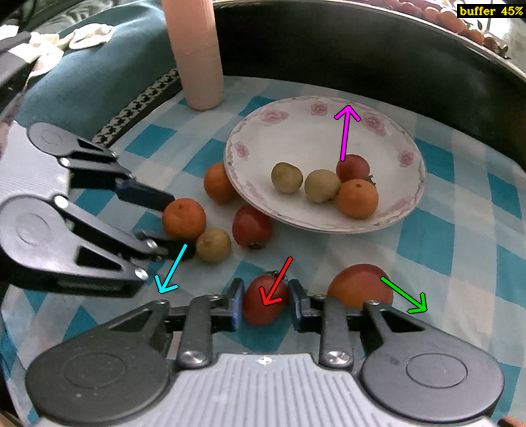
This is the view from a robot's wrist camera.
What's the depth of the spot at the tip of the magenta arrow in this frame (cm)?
~22.8 centimeters

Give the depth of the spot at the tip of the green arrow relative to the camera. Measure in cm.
~13.9 centimeters

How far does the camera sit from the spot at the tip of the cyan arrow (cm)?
~16.6 centimeters

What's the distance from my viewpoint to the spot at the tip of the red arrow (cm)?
~13.6 centimeters

